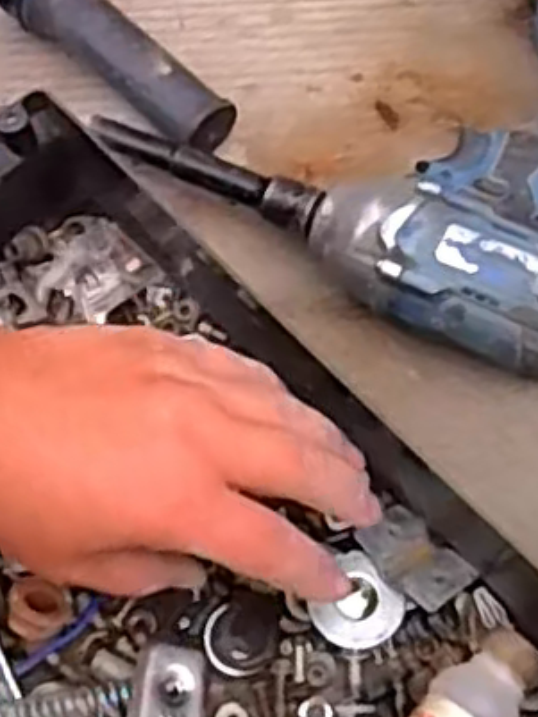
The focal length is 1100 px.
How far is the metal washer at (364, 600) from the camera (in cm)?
43.9
